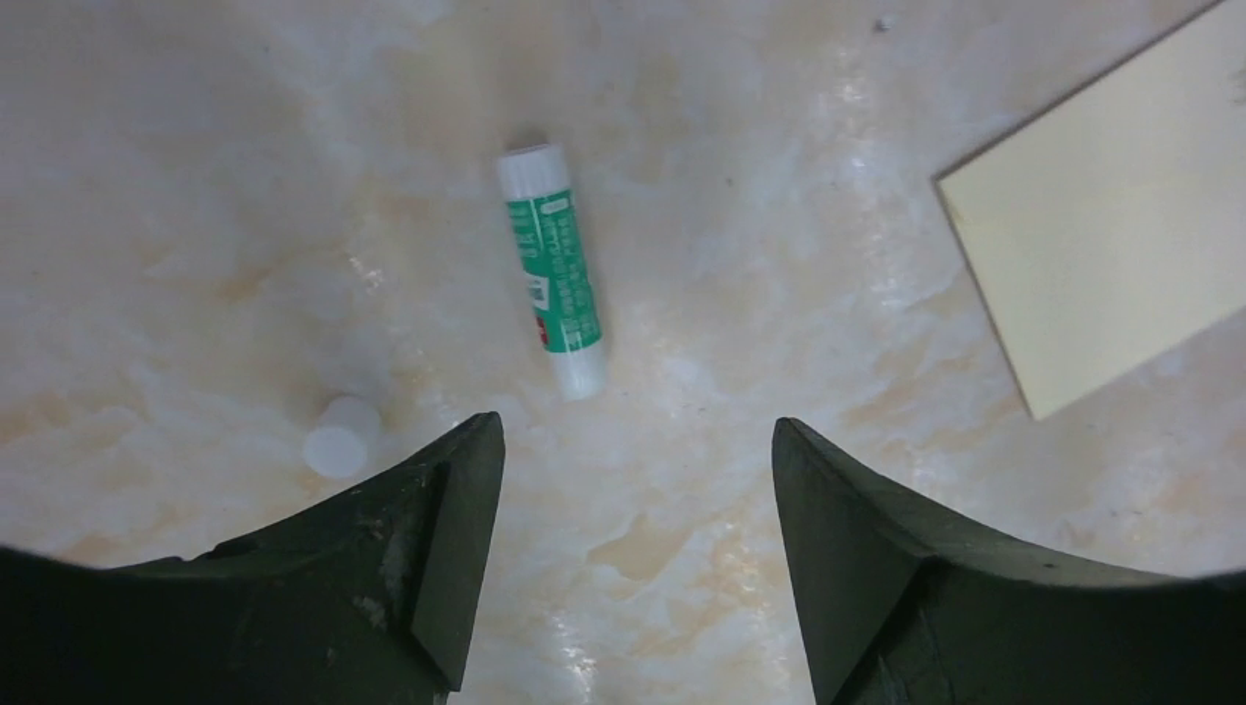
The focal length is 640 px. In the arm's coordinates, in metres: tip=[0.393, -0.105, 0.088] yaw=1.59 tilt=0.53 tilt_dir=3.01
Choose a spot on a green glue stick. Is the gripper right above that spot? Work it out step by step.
Green glue stick: at (534, 176)
Going straight down, the gripper lands at: (614, 338)
Error right in the image ≈ -0.023 m
Error up in the image ≈ 0.054 m
Image right, in the arm's axes = (cos(yaw), sin(yaw)) = (cos(1.59), sin(1.59)) = (-0.019, 1.000)
Image up, in the arm's axes = (-sin(yaw), cos(yaw)) = (-1.000, -0.019)
Move = error right * image right + error up * image up = -0.023 * (-0.019, 1.000) + 0.054 * (-1.000, -0.019) = (-0.054, -0.024) m
Goal = tip + move = (0.393, -0.105) + (-0.054, -0.024) = (0.339, -0.129) m
Length of the move = sqrt((-0.054)^2 + (-0.024)^2) = 0.059 m
Lined up (within 0.02 m)? 0.059 >= 0.02, so no
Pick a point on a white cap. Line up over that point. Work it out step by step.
White cap: at (340, 444)
Going straight down, the gripper lands at: (614, 338)
Error right in the image ≈ -0.088 m
Error up in the image ≈ -0.027 m
Image right, in the arm's axes = (cos(yaw), sin(yaw)) = (cos(1.59), sin(1.59)) = (-0.019, 1.000)
Image up, in the arm's axes = (-sin(yaw), cos(yaw)) = (-1.000, -0.019)
Move = error right * image right + error up * image up = -0.088 * (-0.019, 1.000) + (-0.027) * (-1.000, -0.019) = (0.029, -0.087) m
Goal = tip + move = (0.393, -0.105) + (0.029, -0.087) = (0.422, -0.192) m
Length of the move = sqrt(0.029^2 + (-0.087)^2) = 0.092 m
Lined up to begin with (within 0.02 m)? 0.092 >= 0.02, so no
